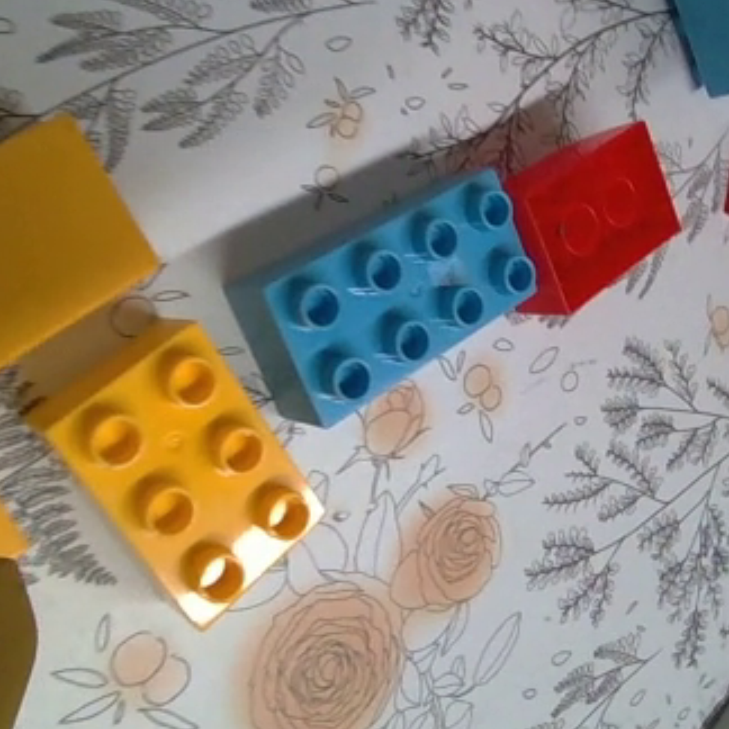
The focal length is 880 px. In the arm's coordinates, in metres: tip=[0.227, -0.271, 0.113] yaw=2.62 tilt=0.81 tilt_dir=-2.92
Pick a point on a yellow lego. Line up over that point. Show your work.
Yellow lego: pixel (183, 460)
Where the gripper would land: (195, 488)
Error right in the picture ≈ -0.002 m
Error up in the picture ≈ 0.006 m
Picture right, in the arm's axes = (cos(yaw), sin(yaw)) = (cos(2.62), sin(2.62)) = (-0.867, 0.498)
Picture up, in the arm's axes = (-sin(yaw), cos(yaw)) = (-0.498, -0.867)
Move = error right * picture right + error up * picture up = -0.002 * (-0.867, 0.498) + 0.006 * (-0.498, -0.867) = (-0.001, -0.006) m
Goal = tip + move = (0.227, -0.271) + (-0.001, -0.006) = (0.226, -0.277) m
Distance to move = sqrt((-0.001)^2 + (-0.006)^2) = 0.006 m
Already lined up (within 0.02 m)? 0.006 < 0.02, so yes
